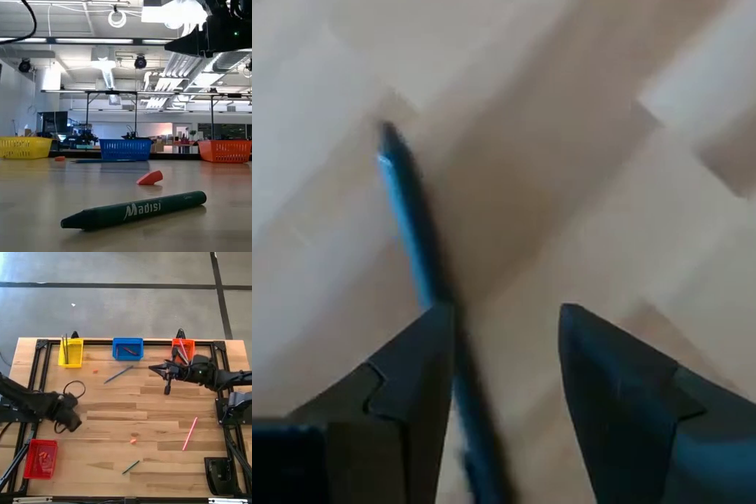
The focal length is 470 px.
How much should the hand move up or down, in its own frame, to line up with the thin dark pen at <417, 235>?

Up: 0.006 meters.

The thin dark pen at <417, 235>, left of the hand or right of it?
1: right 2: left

2

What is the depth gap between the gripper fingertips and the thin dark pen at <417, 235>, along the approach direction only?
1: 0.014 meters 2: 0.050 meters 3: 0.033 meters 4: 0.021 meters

2

